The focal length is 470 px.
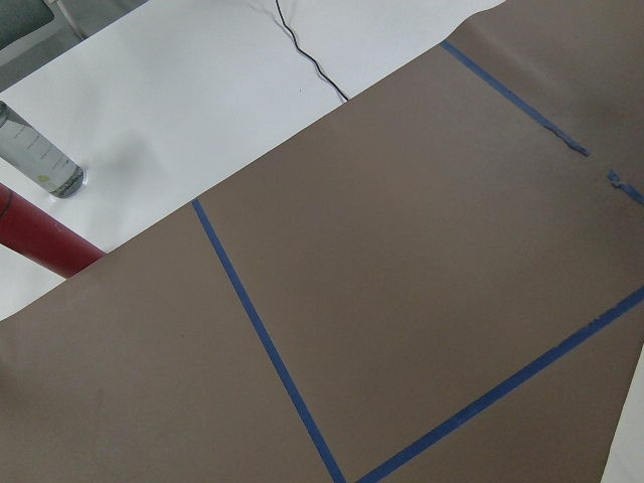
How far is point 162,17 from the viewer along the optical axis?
1021mm

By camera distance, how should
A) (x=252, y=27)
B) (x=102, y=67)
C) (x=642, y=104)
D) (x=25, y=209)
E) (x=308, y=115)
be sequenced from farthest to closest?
(x=102, y=67) → (x=252, y=27) → (x=308, y=115) → (x=25, y=209) → (x=642, y=104)

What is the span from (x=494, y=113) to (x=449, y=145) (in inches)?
2.71

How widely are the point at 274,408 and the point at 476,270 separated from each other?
0.823 feet

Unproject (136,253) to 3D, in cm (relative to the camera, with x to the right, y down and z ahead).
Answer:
(-24.3, 1.2, 61.2)

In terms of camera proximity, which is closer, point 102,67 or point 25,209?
point 25,209

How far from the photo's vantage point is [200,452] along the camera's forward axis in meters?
0.472

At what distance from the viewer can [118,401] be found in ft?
1.711

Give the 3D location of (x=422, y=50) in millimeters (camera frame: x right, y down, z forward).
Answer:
(167, -325, 786)

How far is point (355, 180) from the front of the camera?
575 mm

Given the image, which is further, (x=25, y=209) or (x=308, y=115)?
(x=308, y=115)

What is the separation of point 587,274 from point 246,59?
70.3cm

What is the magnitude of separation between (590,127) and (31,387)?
0.717 meters

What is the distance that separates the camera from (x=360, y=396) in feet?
1.501

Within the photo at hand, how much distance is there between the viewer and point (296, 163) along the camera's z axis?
0.611 meters

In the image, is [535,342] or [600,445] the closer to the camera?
[600,445]

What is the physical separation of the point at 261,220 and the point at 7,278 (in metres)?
0.496

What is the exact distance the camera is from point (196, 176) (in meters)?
0.783

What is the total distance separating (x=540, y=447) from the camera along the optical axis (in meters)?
0.400

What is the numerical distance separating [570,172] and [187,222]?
0.460 meters

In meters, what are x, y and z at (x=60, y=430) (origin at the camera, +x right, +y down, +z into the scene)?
(-0.294, 0.209, 0.523)

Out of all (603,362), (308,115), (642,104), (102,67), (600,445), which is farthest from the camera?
(102,67)

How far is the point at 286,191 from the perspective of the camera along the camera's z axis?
59.4 centimetres
